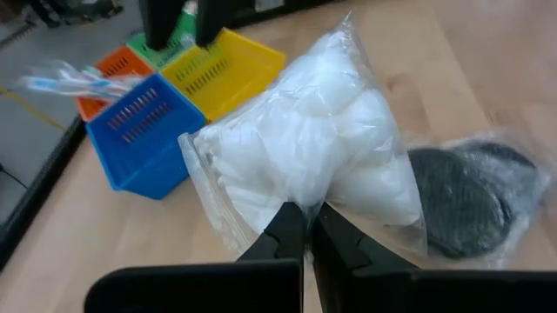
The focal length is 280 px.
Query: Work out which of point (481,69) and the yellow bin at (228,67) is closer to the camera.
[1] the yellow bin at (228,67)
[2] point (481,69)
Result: [2] point (481,69)
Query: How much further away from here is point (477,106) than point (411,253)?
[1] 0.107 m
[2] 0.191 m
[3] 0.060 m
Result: [3] 0.060 m
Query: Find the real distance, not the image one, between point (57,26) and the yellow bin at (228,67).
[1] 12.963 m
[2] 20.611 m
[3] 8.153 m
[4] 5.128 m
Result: [4] 5.128 m
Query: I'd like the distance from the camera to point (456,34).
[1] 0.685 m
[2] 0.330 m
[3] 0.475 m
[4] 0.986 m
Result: [2] 0.330 m
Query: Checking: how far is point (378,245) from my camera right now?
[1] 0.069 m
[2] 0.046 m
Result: [1] 0.069 m
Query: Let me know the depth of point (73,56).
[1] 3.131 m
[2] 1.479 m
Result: [1] 3.131 m
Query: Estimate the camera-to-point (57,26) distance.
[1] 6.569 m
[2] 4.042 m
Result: [2] 4.042 m
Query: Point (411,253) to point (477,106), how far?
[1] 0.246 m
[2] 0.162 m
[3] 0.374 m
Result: [2] 0.162 m
